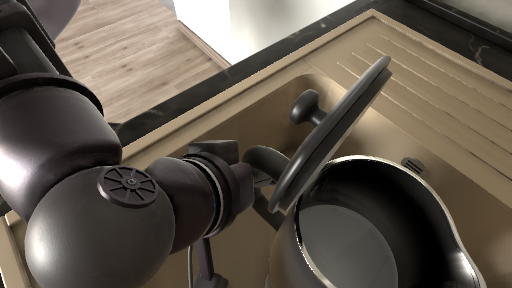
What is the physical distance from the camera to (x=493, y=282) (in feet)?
1.171

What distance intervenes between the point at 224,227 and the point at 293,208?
5.9 cm

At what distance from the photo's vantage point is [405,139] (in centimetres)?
34.7

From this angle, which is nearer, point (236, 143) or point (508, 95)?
point (236, 143)

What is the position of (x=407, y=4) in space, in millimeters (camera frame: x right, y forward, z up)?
(269, 511, 248)

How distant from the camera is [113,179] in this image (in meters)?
0.147

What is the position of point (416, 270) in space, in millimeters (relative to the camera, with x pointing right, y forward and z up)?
(156, 280, -123)

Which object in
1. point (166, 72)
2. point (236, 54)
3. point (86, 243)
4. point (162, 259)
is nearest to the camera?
point (86, 243)

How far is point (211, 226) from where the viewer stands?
8.68 inches

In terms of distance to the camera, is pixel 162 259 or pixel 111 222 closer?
pixel 111 222

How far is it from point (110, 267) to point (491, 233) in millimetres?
384

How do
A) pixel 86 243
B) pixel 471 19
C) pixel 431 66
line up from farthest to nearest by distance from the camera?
pixel 471 19 → pixel 431 66 → pixel 86 243

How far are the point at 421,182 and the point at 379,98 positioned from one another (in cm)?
16.7

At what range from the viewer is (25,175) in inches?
6.09

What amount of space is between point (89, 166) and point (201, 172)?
0.231ft

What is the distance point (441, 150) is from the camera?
32.7 centimetres

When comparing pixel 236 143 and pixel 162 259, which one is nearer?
pixel 162 259

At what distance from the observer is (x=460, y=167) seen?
1.031 ft

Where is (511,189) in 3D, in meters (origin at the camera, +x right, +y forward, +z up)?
(0.266, 0.300, -0.047)

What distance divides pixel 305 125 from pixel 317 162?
362mm

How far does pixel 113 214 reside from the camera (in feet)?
0.443

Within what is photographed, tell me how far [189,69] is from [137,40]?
474mm

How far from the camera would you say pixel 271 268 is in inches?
13.32
